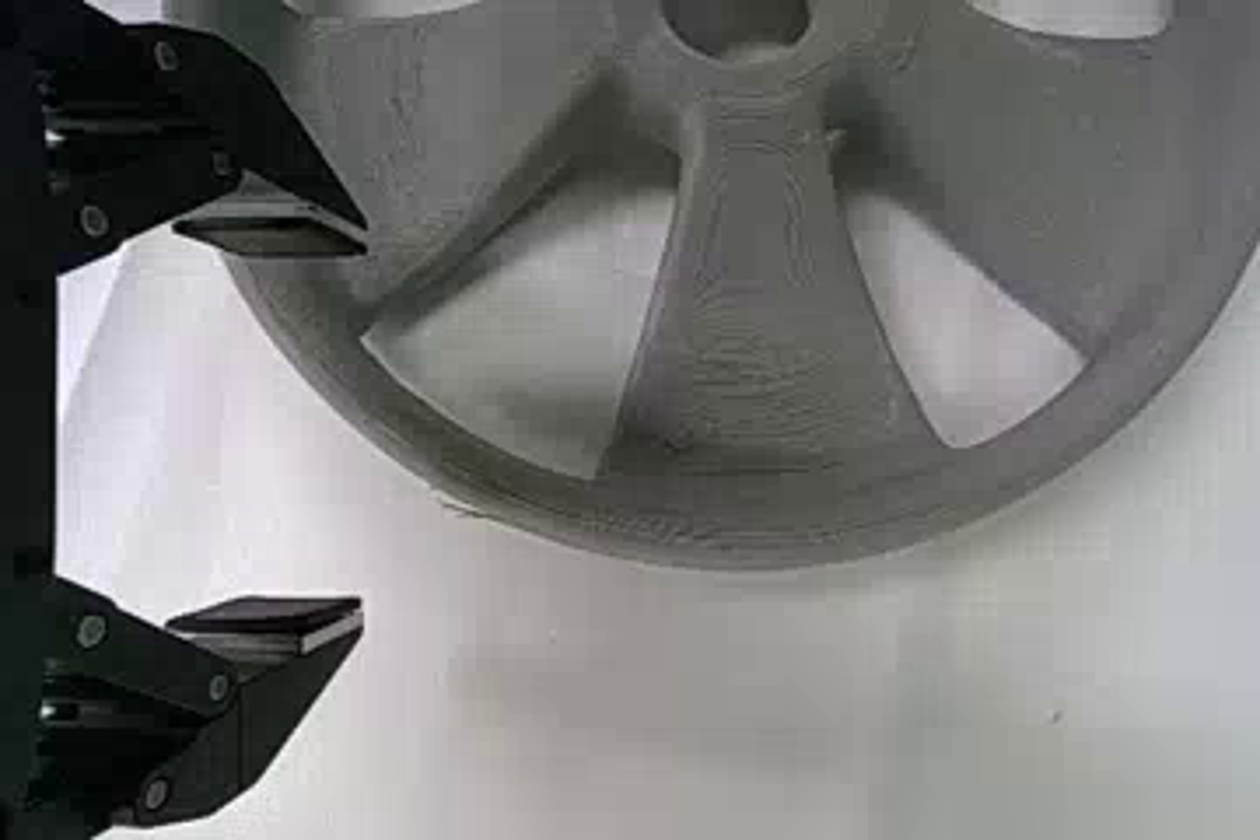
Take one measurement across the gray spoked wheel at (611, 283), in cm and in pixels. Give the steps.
True size: about 23.9 cm
Opposite edges: (239, 283), (1233, 283)
Size in the image = 1233 - 239 = 994 px
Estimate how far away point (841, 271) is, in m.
0.200
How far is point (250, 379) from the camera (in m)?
0.227
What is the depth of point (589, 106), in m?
0.198
